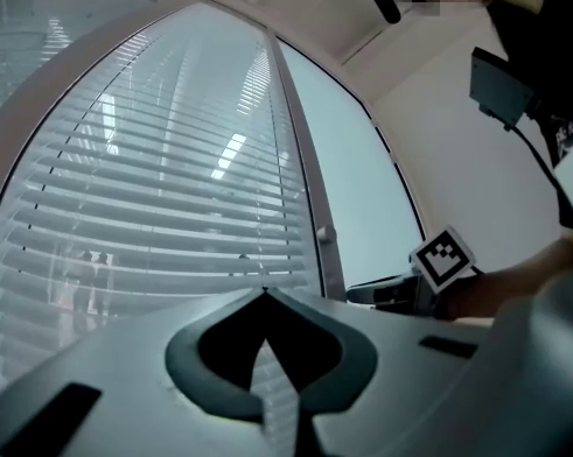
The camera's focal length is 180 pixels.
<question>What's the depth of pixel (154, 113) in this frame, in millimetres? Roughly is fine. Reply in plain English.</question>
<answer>It's 168 mm away.</answer>
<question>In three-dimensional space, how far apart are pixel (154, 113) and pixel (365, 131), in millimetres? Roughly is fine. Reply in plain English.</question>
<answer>Straight line: 1090 mm.</answer>
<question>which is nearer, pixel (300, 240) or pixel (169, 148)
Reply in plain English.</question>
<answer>pixel (169, 148)</answer>
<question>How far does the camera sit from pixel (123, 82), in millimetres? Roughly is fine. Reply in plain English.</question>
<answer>Around 138 mm.</answer>
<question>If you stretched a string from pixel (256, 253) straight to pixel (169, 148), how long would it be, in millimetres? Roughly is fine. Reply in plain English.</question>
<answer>approx 176 mm</answer>
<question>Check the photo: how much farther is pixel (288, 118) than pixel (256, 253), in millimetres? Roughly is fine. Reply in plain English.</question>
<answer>Estimated 137 mm.</answer>
